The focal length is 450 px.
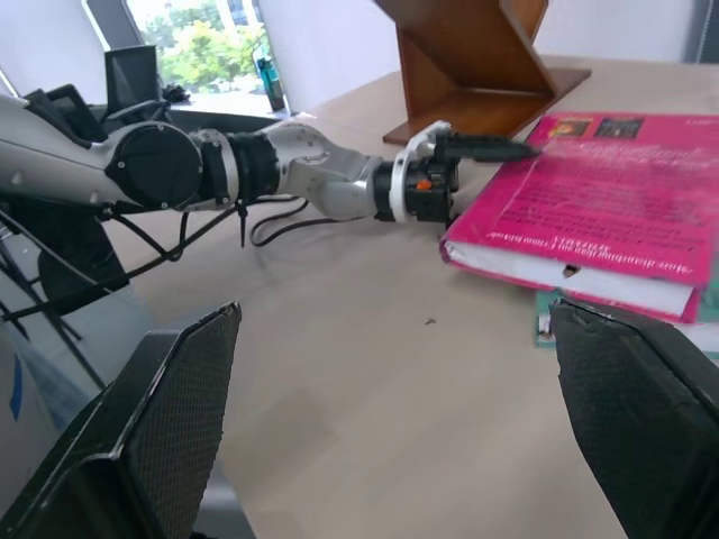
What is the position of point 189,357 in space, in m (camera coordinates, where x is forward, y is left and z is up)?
(0.074, 0.027, -0.015)

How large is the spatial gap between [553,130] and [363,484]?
33.7 cm

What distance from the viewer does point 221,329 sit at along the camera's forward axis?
0.295 feet

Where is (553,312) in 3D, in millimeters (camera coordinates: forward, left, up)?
(99, -46, -10)

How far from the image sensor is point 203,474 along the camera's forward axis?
7.6 cm

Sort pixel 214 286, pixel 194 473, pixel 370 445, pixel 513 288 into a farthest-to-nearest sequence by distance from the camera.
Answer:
pixel 214 286, pixel 513 288, pixel 370 445, pixel 194 473

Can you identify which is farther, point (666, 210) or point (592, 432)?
point (666, 210)

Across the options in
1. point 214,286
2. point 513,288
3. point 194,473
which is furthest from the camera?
point 214,286

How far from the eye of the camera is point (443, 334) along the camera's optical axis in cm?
31.3

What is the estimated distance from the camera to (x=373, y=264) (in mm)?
396

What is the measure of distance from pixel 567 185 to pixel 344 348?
0.21 metres

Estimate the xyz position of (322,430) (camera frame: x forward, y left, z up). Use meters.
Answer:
(0.273, 0.018, -0.100)

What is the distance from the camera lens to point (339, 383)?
29.9 cm

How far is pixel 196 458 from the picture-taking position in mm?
73

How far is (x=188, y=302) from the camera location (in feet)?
1.36

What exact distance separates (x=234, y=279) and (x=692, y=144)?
1.315 ft

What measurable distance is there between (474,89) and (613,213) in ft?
1.35

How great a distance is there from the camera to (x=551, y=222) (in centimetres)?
29.7

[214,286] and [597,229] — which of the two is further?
[214,286]

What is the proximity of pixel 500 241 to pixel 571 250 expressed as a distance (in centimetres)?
4.3

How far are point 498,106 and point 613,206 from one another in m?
0.33

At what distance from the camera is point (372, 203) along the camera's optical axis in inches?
15.12
